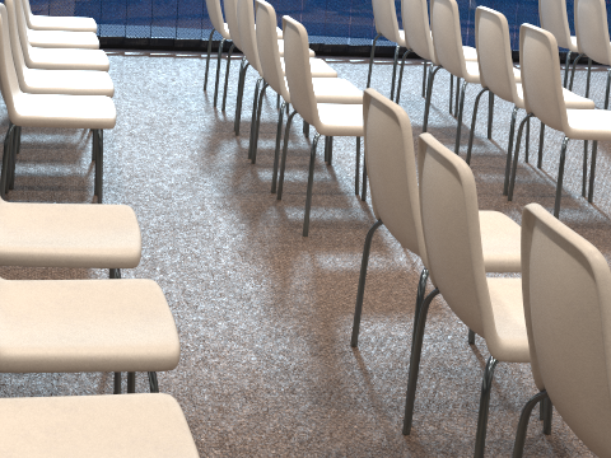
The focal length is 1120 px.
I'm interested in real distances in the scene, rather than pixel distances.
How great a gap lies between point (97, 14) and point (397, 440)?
6.08 m

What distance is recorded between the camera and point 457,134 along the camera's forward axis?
20.5ft

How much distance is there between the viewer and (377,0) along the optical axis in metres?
7.35

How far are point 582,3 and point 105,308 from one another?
5.12m

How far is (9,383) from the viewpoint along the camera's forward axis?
341 centimetres

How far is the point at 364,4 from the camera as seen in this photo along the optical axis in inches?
359

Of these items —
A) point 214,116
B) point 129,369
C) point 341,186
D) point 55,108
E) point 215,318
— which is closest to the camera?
point 129,369

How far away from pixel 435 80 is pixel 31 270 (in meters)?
4.94

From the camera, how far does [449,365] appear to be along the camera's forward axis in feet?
12.5

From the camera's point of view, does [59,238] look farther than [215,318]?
No

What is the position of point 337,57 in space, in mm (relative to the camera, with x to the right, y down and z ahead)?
(280, -1395, 9235)

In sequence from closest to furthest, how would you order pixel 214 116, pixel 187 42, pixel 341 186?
1. pixel 341 186
2. pixel 214 116
3. pixel 187 42

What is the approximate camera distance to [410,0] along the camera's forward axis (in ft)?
22.1

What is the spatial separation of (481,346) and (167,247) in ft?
4.38

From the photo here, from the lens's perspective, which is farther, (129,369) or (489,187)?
(489,187)

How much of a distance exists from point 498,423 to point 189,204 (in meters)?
2.10

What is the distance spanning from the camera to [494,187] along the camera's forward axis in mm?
5860

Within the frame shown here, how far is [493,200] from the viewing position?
222 inches

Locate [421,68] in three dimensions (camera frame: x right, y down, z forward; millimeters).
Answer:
(946, -1284, 9064)

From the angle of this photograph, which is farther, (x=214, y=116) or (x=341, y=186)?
(x=214, y=116)

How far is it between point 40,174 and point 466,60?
274cm

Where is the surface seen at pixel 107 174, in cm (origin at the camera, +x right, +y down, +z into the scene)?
(-97, -25, 550)

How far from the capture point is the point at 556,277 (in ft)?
7.53
